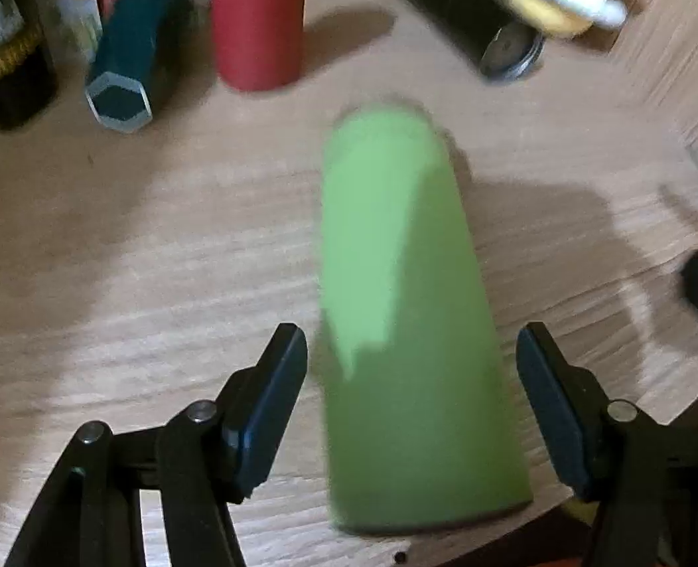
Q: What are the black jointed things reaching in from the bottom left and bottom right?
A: They are the fingers of a gripper.
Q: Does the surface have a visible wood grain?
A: Yes, wood-grain lines can be seen across the surface.
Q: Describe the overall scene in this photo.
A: A smooth green tapered object lies on a light wood-grain surface, between the two black fingers of a gripper. Behind it are several other items, including a red cylindrical object and a dark teal one with a hexagonal end. Shadows fall across the surface.
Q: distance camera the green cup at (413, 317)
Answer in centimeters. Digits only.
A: 11.4
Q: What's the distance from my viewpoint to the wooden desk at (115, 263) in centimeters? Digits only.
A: 18.7
